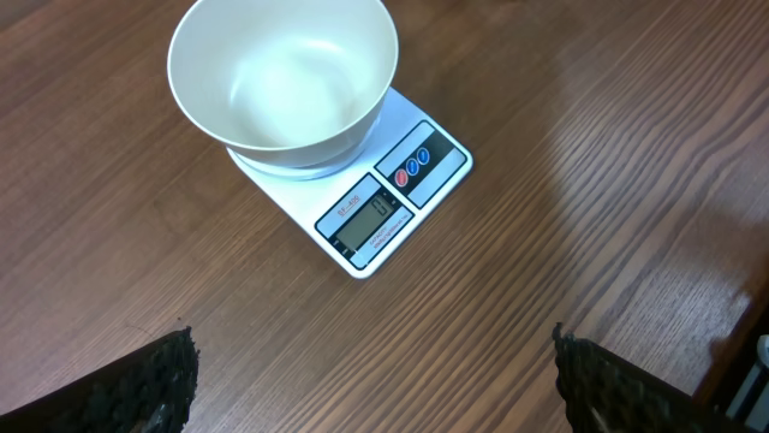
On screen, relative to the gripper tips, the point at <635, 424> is lower.
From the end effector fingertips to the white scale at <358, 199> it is 24.2 centimeters.
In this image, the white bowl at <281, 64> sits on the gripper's left.
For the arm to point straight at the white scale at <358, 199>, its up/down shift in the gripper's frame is 6.0 centimeters down.
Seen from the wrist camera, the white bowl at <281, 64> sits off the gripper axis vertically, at 4.2 centimeters up.
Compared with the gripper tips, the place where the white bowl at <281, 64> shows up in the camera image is higher.
